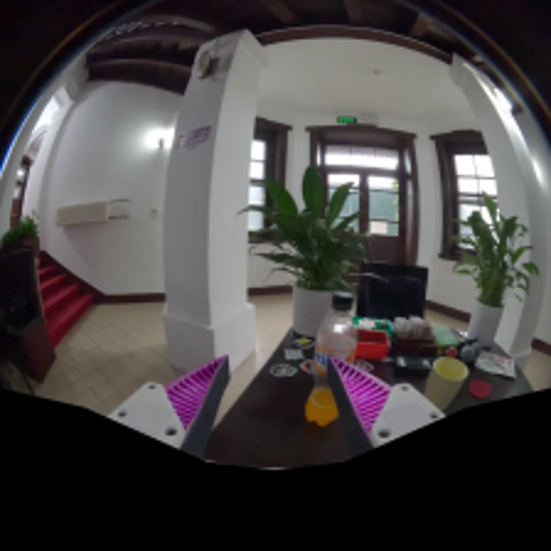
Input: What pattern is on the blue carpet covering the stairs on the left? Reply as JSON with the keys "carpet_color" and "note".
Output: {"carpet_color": "red", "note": "The stairs on the left are red, not blue, and no clear pattern can be made out on them."}
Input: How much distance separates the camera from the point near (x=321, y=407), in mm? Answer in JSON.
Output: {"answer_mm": 296}
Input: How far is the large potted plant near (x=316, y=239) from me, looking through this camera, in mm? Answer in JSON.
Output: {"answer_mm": 627}
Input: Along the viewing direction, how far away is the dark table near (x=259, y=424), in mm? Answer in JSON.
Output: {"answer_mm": 311}
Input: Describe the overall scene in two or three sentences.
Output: This is an indoor hall with white walls, a tiled floor, dark-framed windows and a glazed door at the back. A dark table in front holds a bottle, a cup and assorted small items, with leafy plants in white pots nearby. A gripper with two magenta-ribbed fingers reaches in from the bottom of the view.
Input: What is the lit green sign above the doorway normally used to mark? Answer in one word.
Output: Exit
